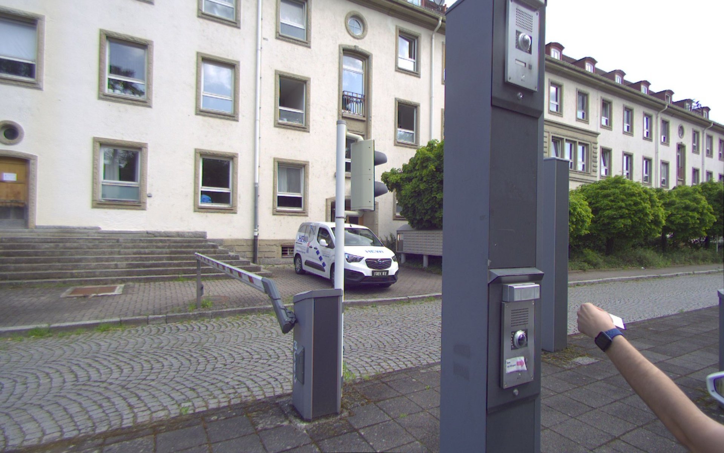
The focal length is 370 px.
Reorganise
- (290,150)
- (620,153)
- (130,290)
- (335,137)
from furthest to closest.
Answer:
(620,153) → (290,150) → (130,290) → (335,137)

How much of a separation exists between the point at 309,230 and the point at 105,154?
7.87 metres

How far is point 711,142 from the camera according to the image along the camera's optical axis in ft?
121

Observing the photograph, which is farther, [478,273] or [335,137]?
[478,273]

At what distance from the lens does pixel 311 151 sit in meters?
16.0

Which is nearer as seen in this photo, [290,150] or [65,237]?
[65,237]

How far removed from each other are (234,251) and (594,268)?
15.1 metres

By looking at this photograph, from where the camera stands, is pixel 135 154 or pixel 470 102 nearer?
pixel 470 102

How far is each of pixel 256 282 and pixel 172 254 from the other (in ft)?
9.60

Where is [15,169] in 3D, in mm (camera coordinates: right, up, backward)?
(-10806, 1781, -11483)

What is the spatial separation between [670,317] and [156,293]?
9960 millimetres

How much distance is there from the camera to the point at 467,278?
12.4 meters

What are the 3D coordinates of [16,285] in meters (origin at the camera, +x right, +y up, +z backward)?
(-8.12, -1.25, -8.65)

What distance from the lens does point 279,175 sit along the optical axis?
16.0 meters

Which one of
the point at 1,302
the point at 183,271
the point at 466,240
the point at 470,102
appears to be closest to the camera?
the point at 470,102

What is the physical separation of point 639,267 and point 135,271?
20.8 m

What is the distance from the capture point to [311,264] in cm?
1136

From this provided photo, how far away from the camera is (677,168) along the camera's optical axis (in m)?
33.4

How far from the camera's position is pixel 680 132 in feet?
110

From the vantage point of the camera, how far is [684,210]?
21.0m

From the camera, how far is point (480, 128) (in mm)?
1178

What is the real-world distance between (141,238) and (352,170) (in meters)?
10.7

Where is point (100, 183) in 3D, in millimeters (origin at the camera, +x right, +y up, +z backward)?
(-9141, 1527, -12856)
